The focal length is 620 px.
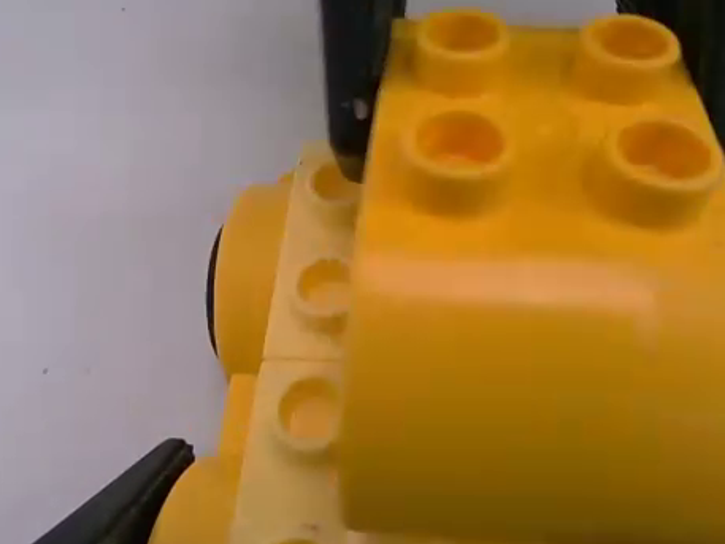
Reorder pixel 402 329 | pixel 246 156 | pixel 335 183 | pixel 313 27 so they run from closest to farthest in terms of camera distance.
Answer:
pixel 402 329 → pixel 335 183 → pixel 246 156 → pixel 313 27

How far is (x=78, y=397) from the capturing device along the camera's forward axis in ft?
0.37

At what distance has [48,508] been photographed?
10.4cm

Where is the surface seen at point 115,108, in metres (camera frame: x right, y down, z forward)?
(-0.061, -0.040, 0.153)

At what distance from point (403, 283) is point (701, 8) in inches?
1.68

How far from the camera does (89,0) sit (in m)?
0.18

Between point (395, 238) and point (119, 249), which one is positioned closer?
point (395, 238)

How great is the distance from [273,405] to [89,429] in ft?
0.19

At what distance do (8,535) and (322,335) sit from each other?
69 millimetres

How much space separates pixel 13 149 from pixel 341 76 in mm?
117

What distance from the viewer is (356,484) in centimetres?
4.9

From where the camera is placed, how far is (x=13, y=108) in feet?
0.50

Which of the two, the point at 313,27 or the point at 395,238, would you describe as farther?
the point at 313,27

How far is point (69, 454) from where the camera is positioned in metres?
0.11

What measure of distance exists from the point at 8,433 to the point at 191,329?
0.04 m

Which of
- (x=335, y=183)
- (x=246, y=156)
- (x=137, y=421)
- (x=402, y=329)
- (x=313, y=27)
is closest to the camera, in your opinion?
(x=402, y=329)

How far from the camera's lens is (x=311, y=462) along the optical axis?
6.5cm

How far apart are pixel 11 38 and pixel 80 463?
0.12m

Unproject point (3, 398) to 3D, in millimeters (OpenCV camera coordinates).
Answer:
(-64, 23, 114)

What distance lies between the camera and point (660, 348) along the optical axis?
4.3 centimetres

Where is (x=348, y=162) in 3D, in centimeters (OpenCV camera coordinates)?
(-0.1, -1.2, 6.6)

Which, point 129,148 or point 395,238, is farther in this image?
point 129,148

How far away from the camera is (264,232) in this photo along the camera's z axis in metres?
0.09
